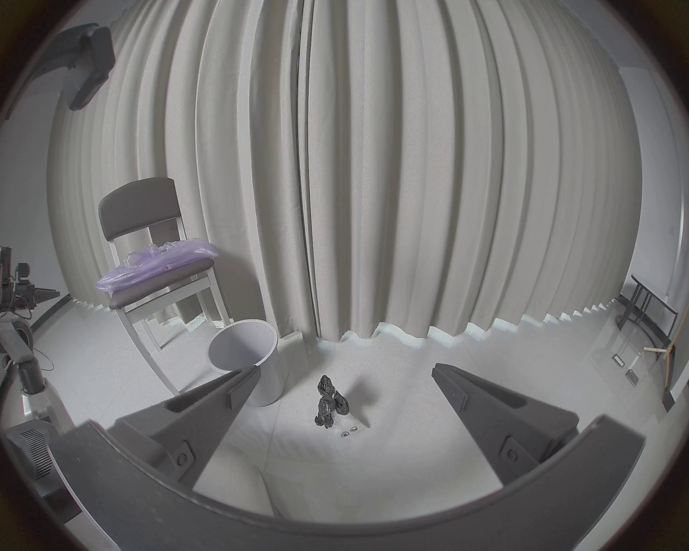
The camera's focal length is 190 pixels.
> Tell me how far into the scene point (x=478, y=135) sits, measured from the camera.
Looking through the camera, point (x=478, y=135) is about 45.7 cm away.
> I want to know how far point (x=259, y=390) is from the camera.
The camera depth at point (x=259, y=390) is 48.1 cm.
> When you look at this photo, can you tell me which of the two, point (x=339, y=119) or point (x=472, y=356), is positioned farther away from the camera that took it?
For point (x=339, y=119) versus point (x=472, y=356), the deeper object is point (x=472, y=356).
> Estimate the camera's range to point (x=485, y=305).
Relative to the camera, point (x=485, y=305) sits at a depth of 73.9 cm.
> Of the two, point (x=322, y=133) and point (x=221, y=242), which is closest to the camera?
When point (x=322, y=133) and point (x=221, y=242) are compared by distance to the camera, the closer is point (x=322, y=133).
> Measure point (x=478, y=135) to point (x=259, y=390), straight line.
The segment joining point (x=478, y=135) and point (x=259, y=390) has a length of 110.5 cm.
